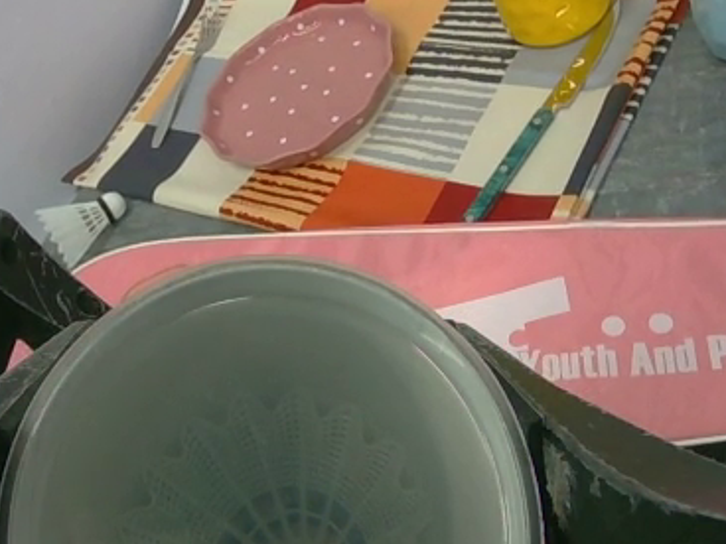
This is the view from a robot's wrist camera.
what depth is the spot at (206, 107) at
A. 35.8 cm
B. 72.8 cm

B

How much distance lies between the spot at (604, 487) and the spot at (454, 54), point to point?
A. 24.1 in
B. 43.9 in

A

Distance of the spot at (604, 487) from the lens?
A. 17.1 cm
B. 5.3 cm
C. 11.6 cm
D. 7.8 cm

D

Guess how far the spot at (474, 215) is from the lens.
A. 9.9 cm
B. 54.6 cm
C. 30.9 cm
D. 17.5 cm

B

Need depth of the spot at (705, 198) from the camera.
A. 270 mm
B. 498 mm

B

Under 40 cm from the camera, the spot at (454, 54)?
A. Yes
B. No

B

